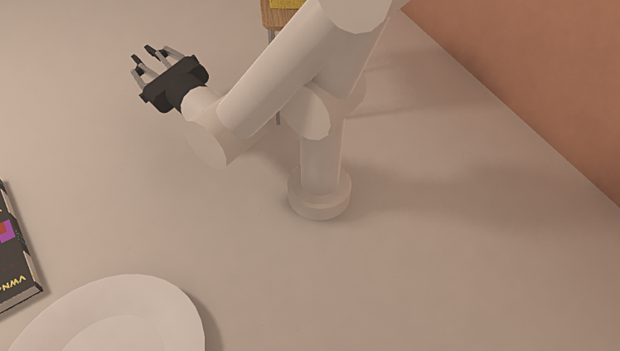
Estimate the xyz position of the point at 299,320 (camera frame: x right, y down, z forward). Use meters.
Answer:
(-0.012, 0.170, 0.448)

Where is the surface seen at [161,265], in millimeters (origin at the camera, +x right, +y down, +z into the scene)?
(-190, 116, 495)

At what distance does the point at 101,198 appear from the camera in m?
0.567

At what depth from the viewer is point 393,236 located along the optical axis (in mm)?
527

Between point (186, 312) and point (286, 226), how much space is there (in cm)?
16.9

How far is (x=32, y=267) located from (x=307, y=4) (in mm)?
457

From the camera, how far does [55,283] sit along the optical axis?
47.8 cm

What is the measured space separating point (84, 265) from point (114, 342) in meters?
0.121

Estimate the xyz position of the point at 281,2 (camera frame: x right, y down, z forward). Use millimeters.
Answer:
(-41, -253, 558)

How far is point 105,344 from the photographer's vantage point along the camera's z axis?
0.426 meters

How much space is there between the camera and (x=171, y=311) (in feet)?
1.452

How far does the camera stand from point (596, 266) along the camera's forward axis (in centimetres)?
49.7

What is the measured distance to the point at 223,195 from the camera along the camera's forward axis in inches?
22.57

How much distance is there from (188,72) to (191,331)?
34.1 cm

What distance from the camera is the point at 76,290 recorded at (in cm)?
45.2

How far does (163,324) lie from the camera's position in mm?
438

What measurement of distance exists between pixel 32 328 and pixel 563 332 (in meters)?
0.601
